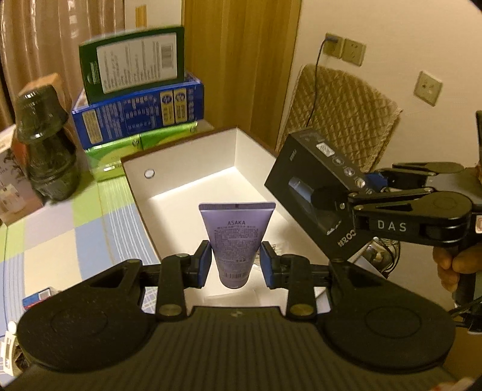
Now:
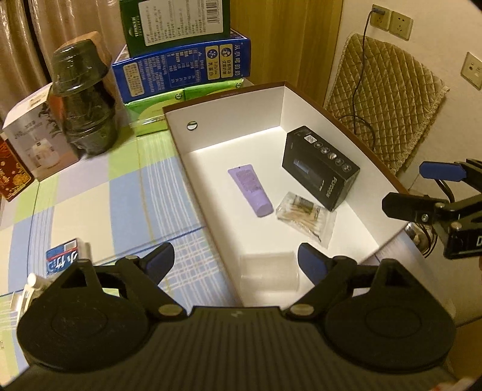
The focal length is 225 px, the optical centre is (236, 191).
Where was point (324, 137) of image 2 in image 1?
hidden
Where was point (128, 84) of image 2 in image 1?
[87, 131]
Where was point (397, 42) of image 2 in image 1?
[349, 69]
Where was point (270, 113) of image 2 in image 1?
[224, 156]
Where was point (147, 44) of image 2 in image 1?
[104, 91]
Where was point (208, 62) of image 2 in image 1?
[162, 107]
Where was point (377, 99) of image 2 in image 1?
[330, 127]
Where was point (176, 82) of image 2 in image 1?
[133, 128]
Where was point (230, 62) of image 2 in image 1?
[184, 107]
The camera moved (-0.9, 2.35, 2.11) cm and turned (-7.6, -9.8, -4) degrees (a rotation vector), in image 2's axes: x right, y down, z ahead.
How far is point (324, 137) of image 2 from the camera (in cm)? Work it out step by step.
Match in image 1: hidden, so can't triangulate
Depth by eye ≈ 36.0 cm
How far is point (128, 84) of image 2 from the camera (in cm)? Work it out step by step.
Match in image 1: (87, 131)
Lens distortion: too large to triangulate
Depth by eye ≈ 37.6 cm
